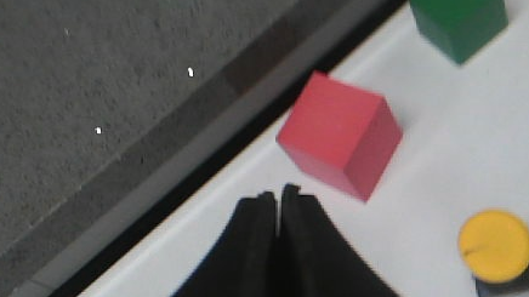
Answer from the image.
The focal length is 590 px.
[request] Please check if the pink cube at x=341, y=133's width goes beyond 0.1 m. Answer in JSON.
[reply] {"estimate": false}
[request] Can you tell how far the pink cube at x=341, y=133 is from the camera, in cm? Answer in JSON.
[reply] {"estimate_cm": 40.7}
